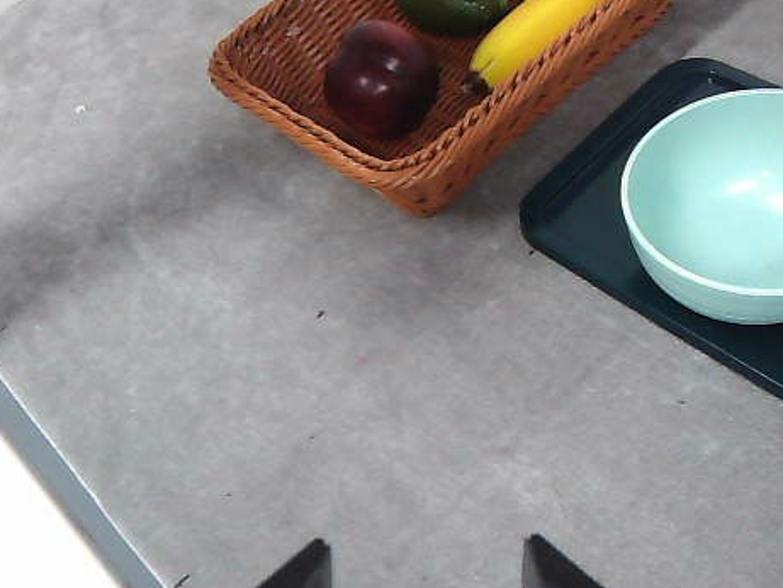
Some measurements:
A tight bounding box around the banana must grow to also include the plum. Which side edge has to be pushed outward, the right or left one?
left
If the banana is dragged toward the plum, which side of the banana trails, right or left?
right
